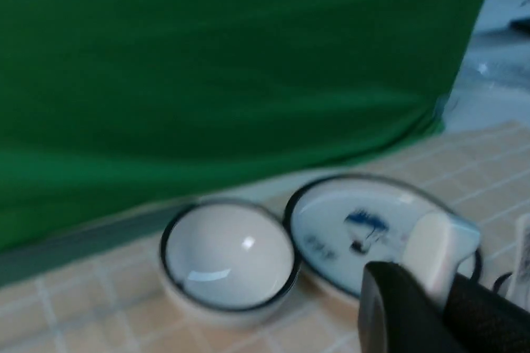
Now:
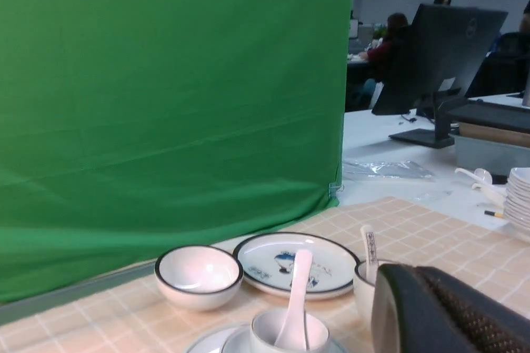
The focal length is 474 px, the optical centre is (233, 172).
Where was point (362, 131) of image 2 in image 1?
hidden
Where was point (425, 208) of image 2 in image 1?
out of view
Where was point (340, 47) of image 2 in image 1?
out of view
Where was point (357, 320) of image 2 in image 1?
out of view
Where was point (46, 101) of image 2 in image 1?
out of view
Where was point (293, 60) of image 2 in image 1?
out of view
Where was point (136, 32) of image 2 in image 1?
out of view
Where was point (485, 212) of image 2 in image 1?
out of view
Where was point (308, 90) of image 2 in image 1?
out of view
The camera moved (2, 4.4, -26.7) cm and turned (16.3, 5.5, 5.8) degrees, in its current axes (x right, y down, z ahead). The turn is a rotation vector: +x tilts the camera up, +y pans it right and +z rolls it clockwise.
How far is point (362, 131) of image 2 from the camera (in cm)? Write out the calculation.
Match in image 1: hidden, so can't triangulate
Depth by eye ≈ 162.4 cm
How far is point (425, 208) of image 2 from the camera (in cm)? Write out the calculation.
Match in image 1: out of view, so can't triangulate
Depth by eye ≈ 98.3 cm
